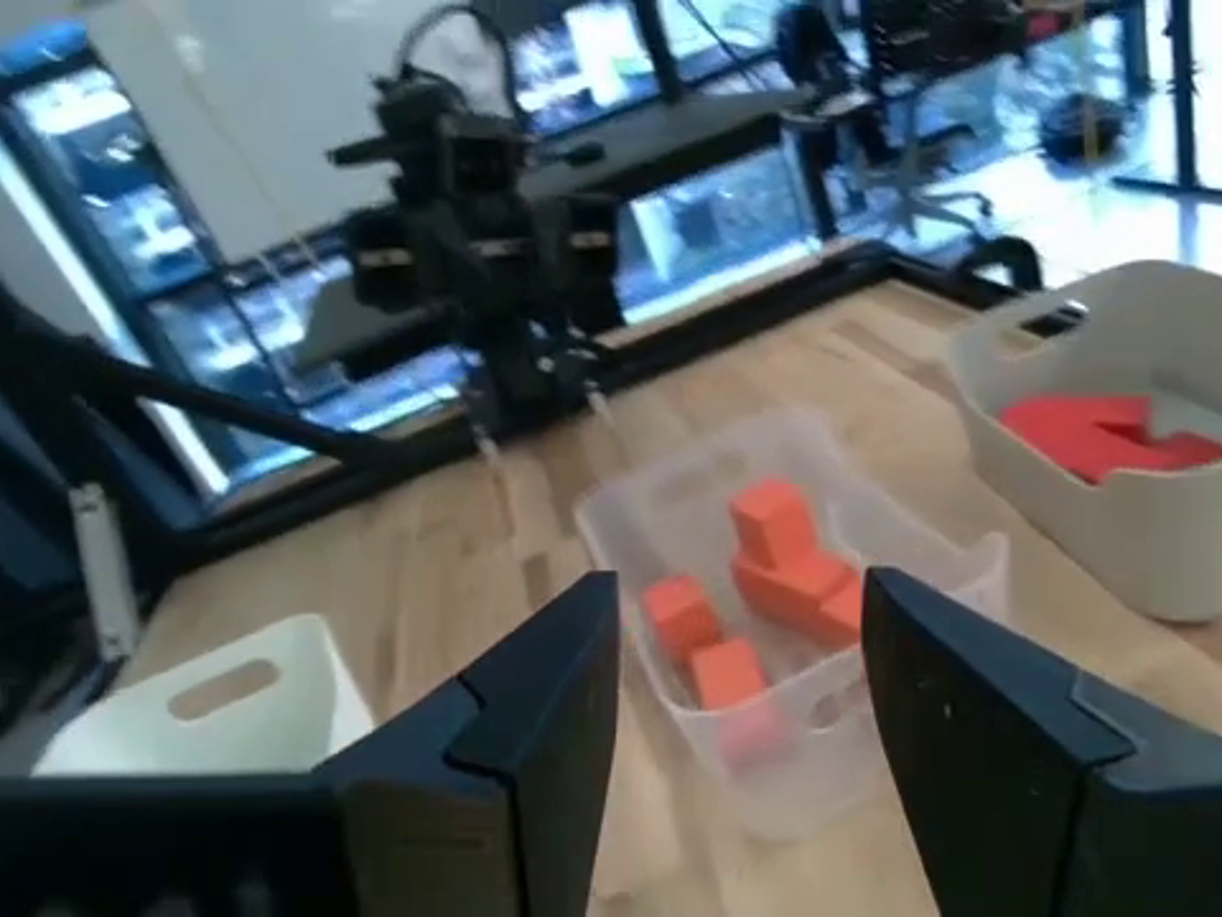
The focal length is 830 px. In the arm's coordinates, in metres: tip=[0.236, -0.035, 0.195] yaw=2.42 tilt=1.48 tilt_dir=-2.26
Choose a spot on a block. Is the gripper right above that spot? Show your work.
Block: at (772, 518)
Where the gripper would land: below the image
Offset right in the image ≈ -0.007 m
Offset up in the image ≈ 0.251 m
Image right, in the arm's axes = (cos(yaw), sin(yaw)) = (cos(2.42), sin(2.42)) = (-0.751, 0.661)
Image up, in the arm's axes = (-sin(yaw), cos(yaw)) = (-0.661, -0.751)
Move = offset right · image right + offset up · image up = -0.007 · (-0.751, 0.661) + 0.251 · (-0.661, -0.751) = (-0.161, -0.193) m
Goal = tip + move = (0.236, -0.035) + (-0.161, -0.193) = (0.075, -0.228) m
Length of the move = √((-0.161)² + (-0.193)²) = 0.251 m
Lined up (within 0.02 m)? 0.251 ≥ 0.02, so no
